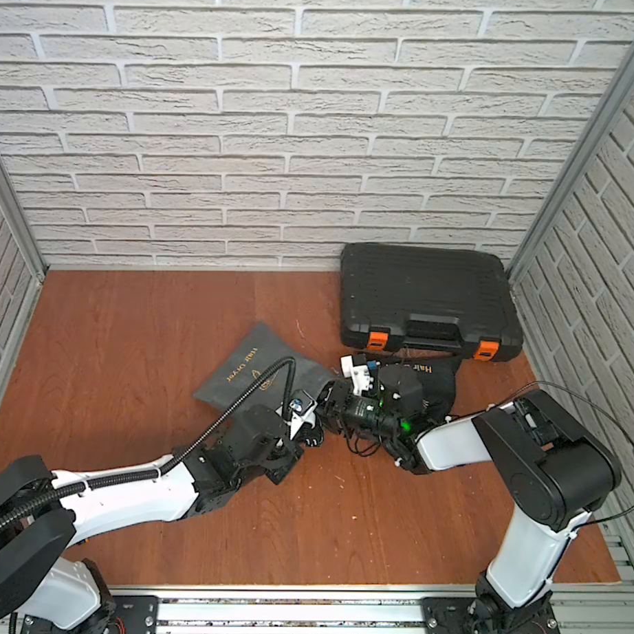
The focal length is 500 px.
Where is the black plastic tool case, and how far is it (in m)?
(469, 298), 1.071 m
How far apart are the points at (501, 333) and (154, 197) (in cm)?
79.2
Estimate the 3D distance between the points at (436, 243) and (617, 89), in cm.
43.9
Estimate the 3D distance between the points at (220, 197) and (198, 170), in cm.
8.0
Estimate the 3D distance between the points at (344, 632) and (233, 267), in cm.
81.4
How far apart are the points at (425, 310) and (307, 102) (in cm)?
48.6
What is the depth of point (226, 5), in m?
0.81
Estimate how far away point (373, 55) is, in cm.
87.3
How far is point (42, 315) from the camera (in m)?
1.15
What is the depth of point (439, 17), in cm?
82.7
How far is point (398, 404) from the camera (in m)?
0.76
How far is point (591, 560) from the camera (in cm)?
82.3
